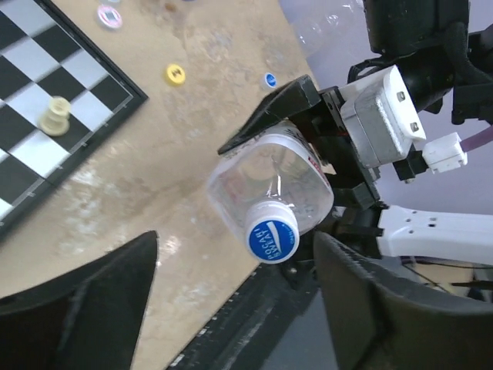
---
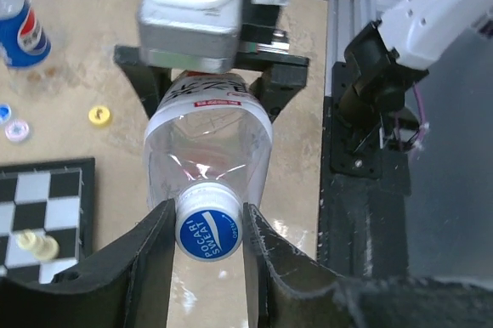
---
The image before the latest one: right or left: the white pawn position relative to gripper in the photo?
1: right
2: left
2
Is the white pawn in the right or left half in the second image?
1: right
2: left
2
